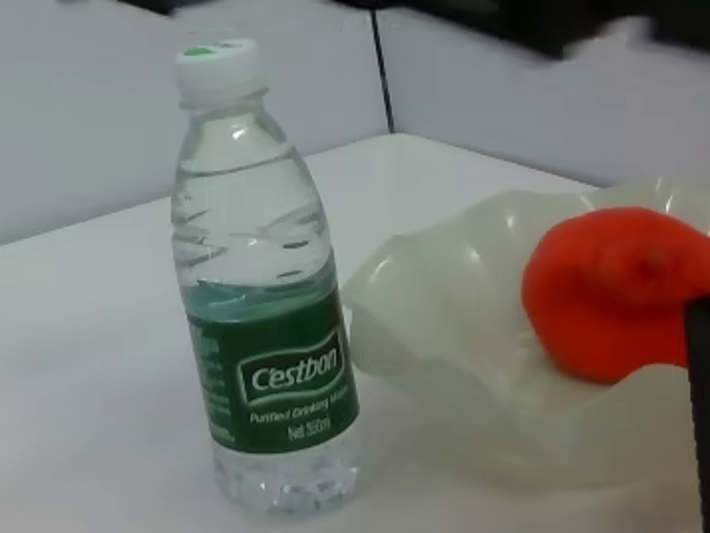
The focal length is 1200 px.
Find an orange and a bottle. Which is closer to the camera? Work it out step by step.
Orange: at (631, 269), depth ≈ 48.2 cm
Bottle: at (265, 337), depth ≈ 43.8 cm
Depths: 43.8 < 48.2
Closer: bottle
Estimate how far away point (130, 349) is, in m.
0.652
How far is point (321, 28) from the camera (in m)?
0.953
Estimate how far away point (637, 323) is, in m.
0.483
